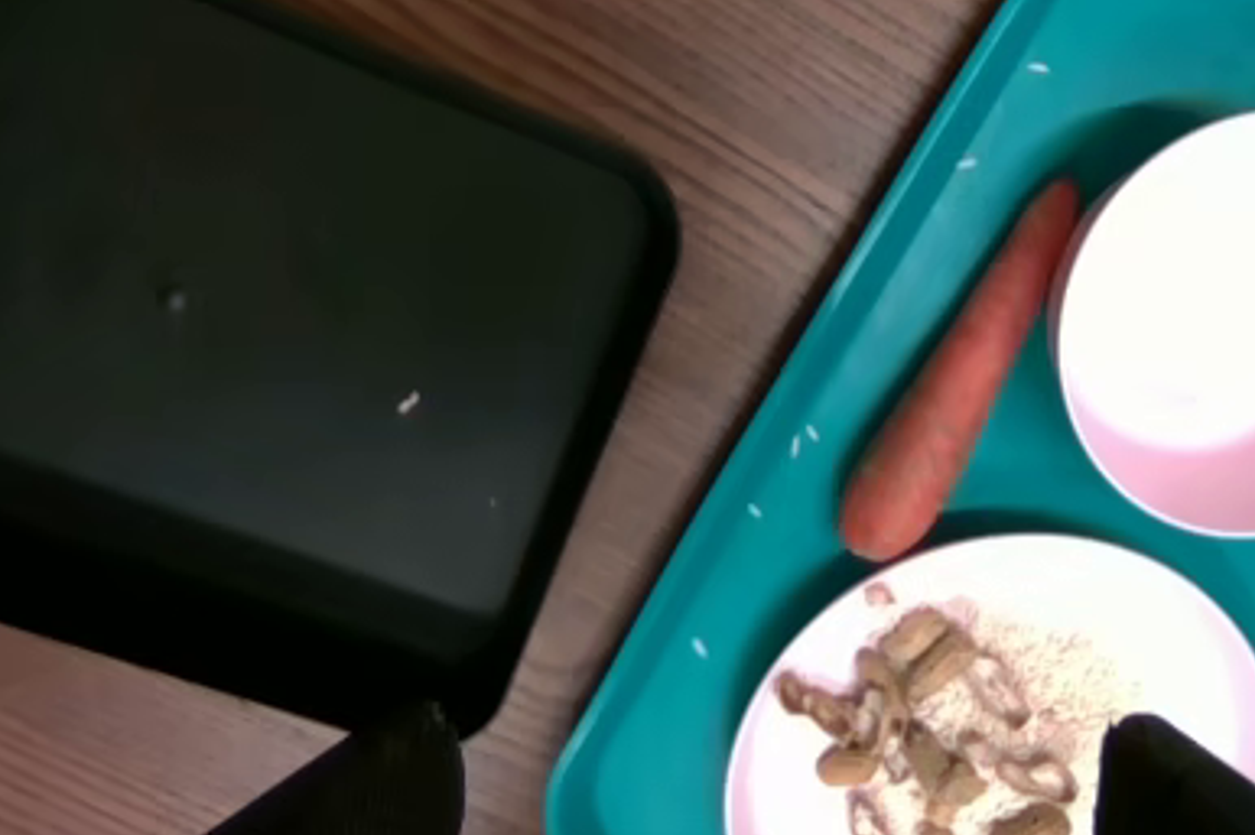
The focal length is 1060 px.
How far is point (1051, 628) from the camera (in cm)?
35.0
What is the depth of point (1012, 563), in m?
0.34
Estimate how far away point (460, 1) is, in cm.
30.1
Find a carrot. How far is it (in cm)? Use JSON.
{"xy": [915, 462], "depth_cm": 31.5}
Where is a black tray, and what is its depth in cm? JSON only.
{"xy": [206, 294], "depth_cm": 31.1}
